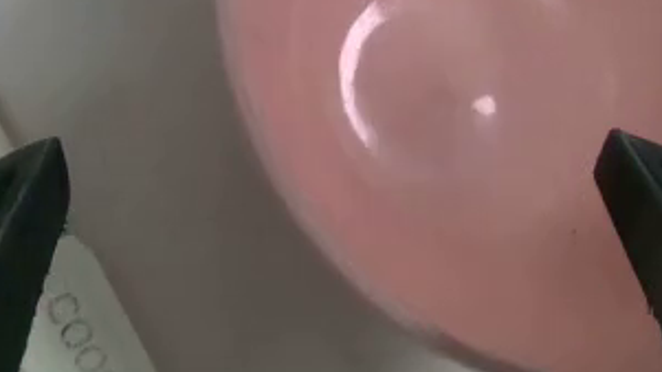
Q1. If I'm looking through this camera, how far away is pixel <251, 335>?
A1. About 19.1 cm from the camera.

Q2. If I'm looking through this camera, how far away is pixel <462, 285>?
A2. About 16.8 cm from the camera.

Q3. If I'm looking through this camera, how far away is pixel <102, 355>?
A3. About 17.1 cm from the camera.

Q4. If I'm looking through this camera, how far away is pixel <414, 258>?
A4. About 17.2 cm from the camera.

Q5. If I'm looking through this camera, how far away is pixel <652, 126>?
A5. About 19.7 cm from the camera.

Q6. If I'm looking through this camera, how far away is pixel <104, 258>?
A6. About 18.3 cm from the camera.

